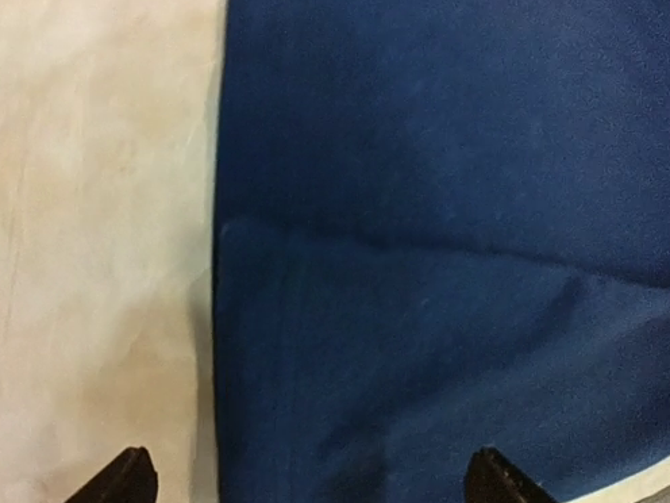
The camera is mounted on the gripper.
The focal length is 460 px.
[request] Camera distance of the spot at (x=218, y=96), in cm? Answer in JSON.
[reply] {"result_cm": 14.3}
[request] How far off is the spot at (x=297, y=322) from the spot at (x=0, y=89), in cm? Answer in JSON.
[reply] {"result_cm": 13.2}
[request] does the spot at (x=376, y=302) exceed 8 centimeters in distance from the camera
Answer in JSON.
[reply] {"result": true}
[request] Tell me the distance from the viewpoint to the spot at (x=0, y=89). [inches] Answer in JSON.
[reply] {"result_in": 4.9}
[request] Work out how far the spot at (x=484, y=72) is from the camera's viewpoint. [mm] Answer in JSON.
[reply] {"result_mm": 165}
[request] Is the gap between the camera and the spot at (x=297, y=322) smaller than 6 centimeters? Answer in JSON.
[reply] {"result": false}
